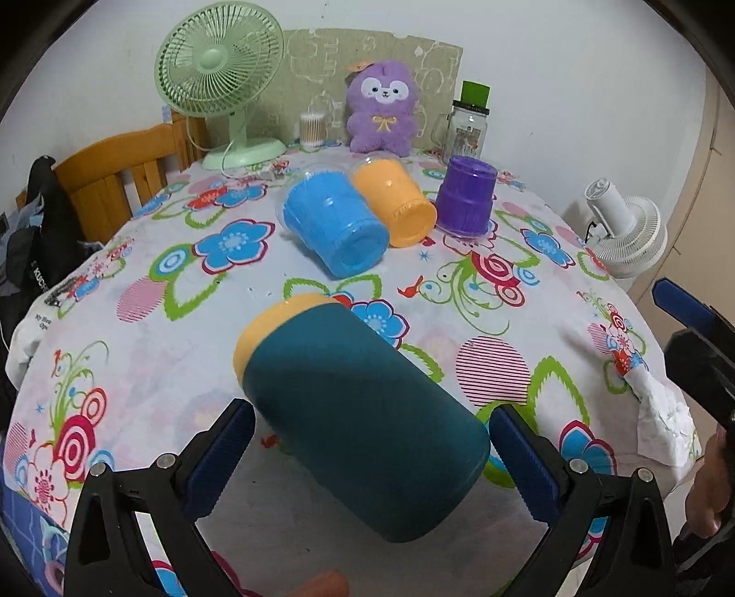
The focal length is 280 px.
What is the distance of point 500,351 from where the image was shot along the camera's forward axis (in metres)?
0.188

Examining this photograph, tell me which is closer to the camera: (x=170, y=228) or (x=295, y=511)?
(x=295, y=511)

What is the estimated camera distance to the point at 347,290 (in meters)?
0.215

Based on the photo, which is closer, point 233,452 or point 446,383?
point 233,452

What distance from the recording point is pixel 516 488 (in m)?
0.122

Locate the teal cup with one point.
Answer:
(363, 422)

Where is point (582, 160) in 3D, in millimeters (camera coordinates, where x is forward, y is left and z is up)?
(551, -620, 470)

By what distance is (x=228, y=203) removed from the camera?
1.018 feet

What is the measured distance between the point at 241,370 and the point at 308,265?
0.453 ft

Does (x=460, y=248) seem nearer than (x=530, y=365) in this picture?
No

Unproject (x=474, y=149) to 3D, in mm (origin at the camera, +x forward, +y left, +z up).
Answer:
(441, -197, 325)

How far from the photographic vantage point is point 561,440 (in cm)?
14.2

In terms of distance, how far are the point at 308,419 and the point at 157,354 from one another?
14.6cm

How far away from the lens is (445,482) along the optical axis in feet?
0.246

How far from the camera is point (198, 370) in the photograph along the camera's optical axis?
15.6cm

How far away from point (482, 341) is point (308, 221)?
0.157m

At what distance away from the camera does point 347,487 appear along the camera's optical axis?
0.085m

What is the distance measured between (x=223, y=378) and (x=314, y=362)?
0.092 m
